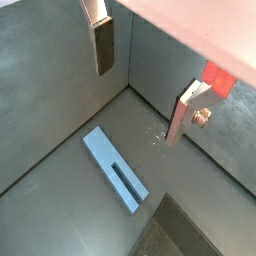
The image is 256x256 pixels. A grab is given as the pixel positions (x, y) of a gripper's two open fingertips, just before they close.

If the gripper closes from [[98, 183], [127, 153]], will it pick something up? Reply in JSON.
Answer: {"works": true}

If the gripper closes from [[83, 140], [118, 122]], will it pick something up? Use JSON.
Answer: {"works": false, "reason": "off_balance"}

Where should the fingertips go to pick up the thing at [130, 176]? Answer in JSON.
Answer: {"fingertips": [[100, 181], [125, 155]]}

